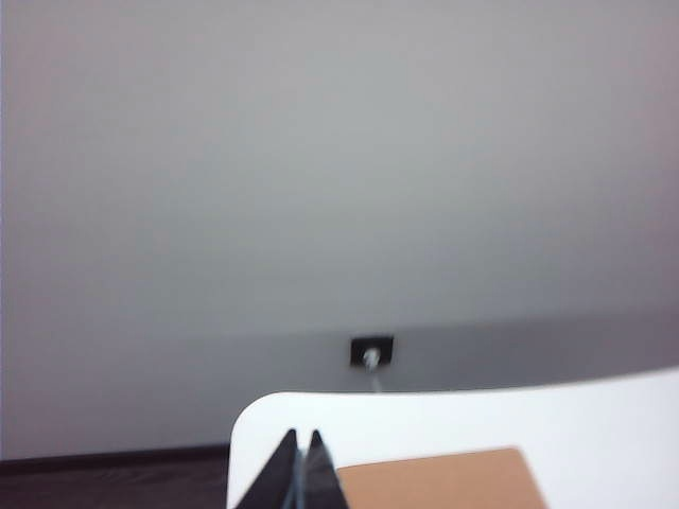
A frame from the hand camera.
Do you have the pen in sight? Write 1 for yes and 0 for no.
0
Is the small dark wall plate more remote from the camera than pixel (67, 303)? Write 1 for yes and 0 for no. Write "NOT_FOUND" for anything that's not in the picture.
1
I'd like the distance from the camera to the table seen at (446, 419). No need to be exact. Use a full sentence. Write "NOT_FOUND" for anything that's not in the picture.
The estimated depth of the table seen at (446, 419) from the camera is 500 mm.
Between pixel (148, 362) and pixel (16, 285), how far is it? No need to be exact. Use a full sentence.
The 3D distance between pixel (16, 285) and pixel (148, 362) comes to 272 mm.
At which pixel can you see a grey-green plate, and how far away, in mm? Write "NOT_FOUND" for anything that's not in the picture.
NOT_FOUND
